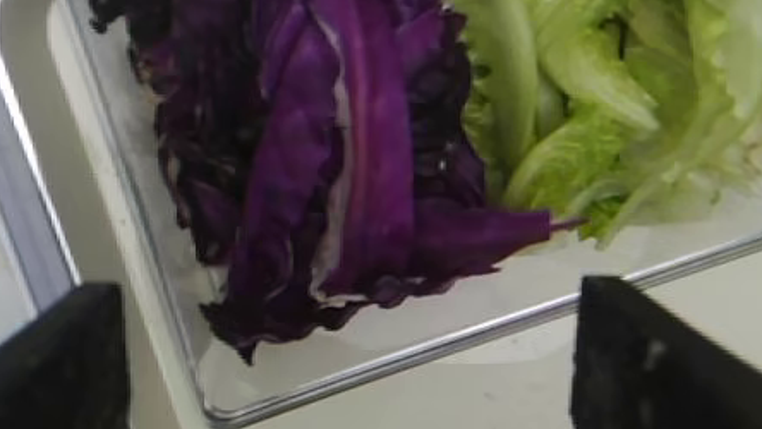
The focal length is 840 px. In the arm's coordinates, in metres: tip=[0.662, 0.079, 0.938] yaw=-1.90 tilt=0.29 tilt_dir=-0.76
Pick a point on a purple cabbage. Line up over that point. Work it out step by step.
Purple cabbage: pixel (330, 117)
Where the gripper would land: (295, 204)
Offset right in the image ~ 0.010 m
Offset up in the image ~ 0.024 m
Image right, in the arm's axes = (cos(yaw), sin(yaw)) = (cos(-1.90), sin(-1.90)) = (-0.323, -0.946)
Image up, in the arm's axes = (-sin(yaw), cos(yaw)) = (0.946, -0.323)
Move = offset right * image right + offset up * image up = 0.010 * (-0.323, -0.946) + 0.024 * (0.946, -0.323) = (0.019, -0.017) m
Target = tip + move = (0.662, 0.079) + (0.019, -0.017) = (0.681, 0.062) m
Length of the move = sqrt(0.019**2 + (-0.017)**2) = 0.025 m
Lined up already (within 0.02 m)? 0.025 >= 0.02, so no
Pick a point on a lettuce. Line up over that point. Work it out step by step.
Lettuce: pixel (620, 31)
Where the gripper would land: (295, 204)
Offset right in the image ~ 0.094 m
Offset up in the image ~ 0.048 m
Image right, in the arm's axes = (cos(yaw), sin(yaw)) = (cos(-1.90), sin(-1.90)) = (-0.323, -0.946)
Image up, in the arm's axes = (-sin(yaw), cos(yaw)) = (0.946, -0.323)
Move = offset right * image right + offset up * image up = 0.094 * (-0.323, -0.946) + 0.048 * (0.946, -0.323) = (0.015, -0.104) m
Target = tip + move = (0.662, 0.079) + (0.015, -0.104) = (0.677, -0.025) m
Length of the move = sqrt(0.015**2 + (-0.104)**2) = 0.105 m
Lined up already (within 0.02 m)? 0.105 >= 0.02, so no
